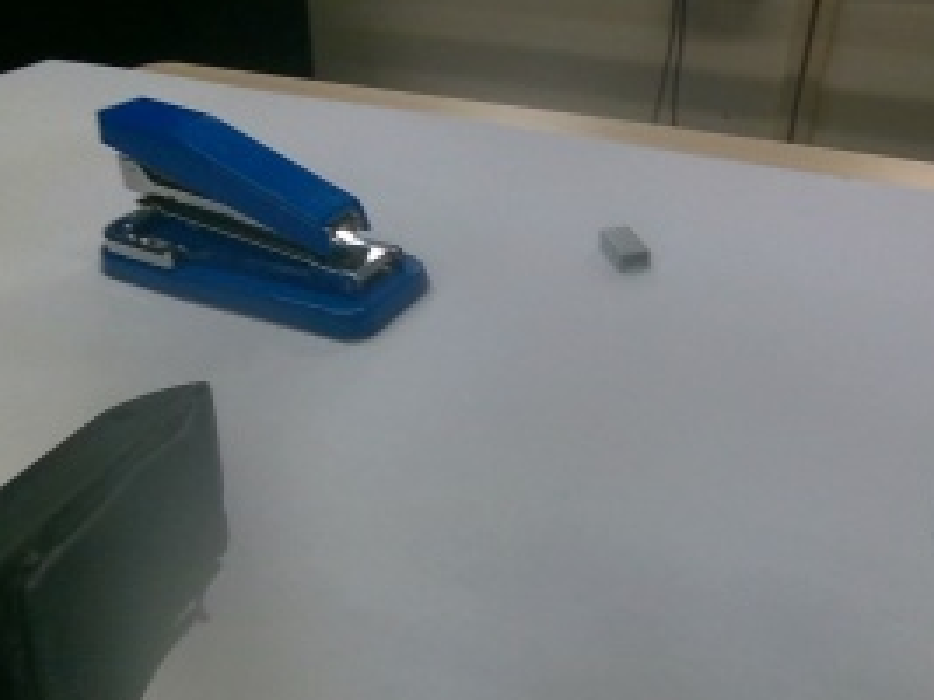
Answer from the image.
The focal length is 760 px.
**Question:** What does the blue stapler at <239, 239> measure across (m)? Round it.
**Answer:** 0.06 meters

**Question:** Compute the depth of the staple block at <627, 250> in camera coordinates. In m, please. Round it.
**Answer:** 0.30 meters

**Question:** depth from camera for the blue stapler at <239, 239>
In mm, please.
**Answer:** 281 millimeters

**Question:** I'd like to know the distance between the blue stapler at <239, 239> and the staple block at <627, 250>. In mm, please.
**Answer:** 147 millimeters

